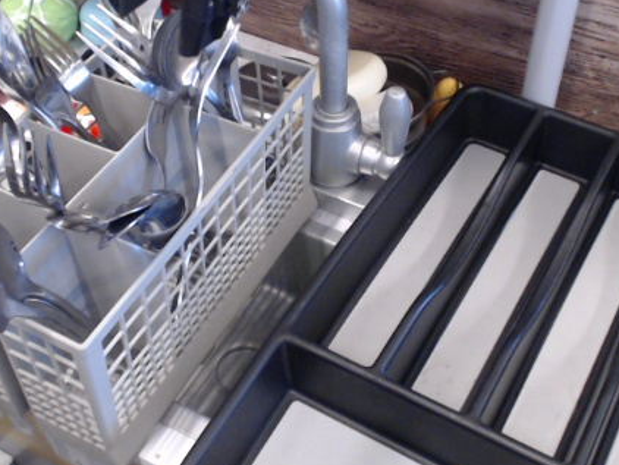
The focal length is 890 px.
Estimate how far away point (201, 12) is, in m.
0.455
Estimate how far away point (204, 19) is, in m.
0.460
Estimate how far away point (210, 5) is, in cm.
45.5
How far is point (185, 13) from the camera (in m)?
0.464
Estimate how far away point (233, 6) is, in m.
0.453
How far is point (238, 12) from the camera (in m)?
0.458
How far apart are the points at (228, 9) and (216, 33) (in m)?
0.041
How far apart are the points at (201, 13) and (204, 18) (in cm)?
0.3
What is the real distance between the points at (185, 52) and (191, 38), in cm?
1.4
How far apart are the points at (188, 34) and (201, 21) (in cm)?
1.7
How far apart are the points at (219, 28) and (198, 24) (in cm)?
3.1
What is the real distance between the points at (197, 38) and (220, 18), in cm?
2.3
